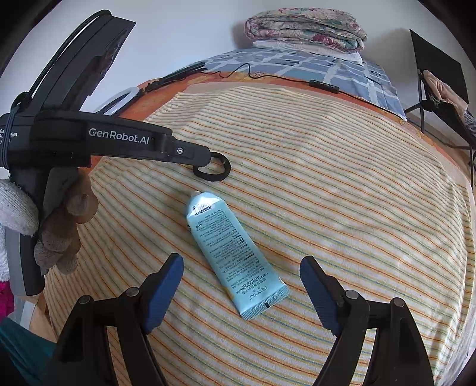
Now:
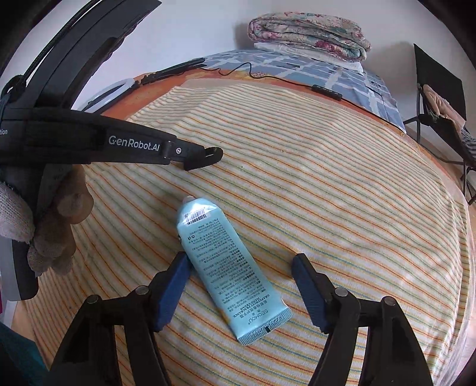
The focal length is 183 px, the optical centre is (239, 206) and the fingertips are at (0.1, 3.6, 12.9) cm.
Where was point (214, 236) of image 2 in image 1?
[218, 223]
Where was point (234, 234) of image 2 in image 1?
[236, 221]
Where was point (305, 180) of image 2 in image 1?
[300, 171]
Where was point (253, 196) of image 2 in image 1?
[253, 188]
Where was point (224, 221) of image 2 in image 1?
[227, 211]
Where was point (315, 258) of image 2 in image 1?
[311, 239]
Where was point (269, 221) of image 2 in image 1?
[267, 208]
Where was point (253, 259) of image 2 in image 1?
[252, 242]
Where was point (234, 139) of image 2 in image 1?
[235, 139]
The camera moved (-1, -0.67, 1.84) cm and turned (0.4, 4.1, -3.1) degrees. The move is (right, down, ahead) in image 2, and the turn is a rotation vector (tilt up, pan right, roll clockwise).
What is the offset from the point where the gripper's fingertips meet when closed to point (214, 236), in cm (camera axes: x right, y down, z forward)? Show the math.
In image 1: (218, 223)
Lens distortion: small
Without the rotation = (218, 223) rotated by (-0.4, -4.1, 3.1) degrees = (204, 223)
Parallax in y = 223 - 236 = -13 px
Pixels from centre = 223 - 206 = 17 px
Depth = (focal length · move down - pixels from centre · move ahead) / parallax = (183 · (-0.67) - 17 · 1.84) / (-13) = (-122.61 - 31.28) / (-13) = -153.89 / (-13) = 11.8 cm
Right of the camera = (x - centre x) · depth / focal length = (214 - 239) · 11.8 / 183 = -1.6 cm
Down from the camera = (y - centre y) · depth / focal length = (236 - 206) · 11.8 / 183 = 1.9 cm
Offset = (right, down, depth) - fingertips = (-1.6, 1.9, 11.8) - (0.1, 3.6, 12.9) = (-1.7, -1.7, -1.1) cm
If I closed now, would that point be between the fingertips? no
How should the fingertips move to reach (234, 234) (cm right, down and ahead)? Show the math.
In image 1: (236, 221)
Lens distortion: small
Without the rotation = (236, 221) rotated by (-0.4, -4.1, 3.1) degrees = (222, 222)
Parallax in x = 222 - 234 = -12 px
Pixels from centre = 222 - 239 = -17 px
Depth = (focal length · move right - pixels from centre · move ahead) / parallax = (183 · (-1) - (-17) · 1.84) / (-12) = (-183 - (-31.28)) / (-12) = -151.72 / (-12) = 12.6 cm
Right of the camera = (x - centre x) · depth / focal length = (234 - 239) · 12.6 / 183 = -0.3 cm
Down from the camera = (y - centre y) · depth / focal length = (234 - 206) · 12.6 / 183 = 1.9 cm
Offset = (right, down, depth) - fingertips = (-0.3, 1.9, 12.6) - (0.1, 3.6, 12.9) = (-0.4, -1.7, -0.3) cm
If I closed now, would that point be between the fingertips? maybe
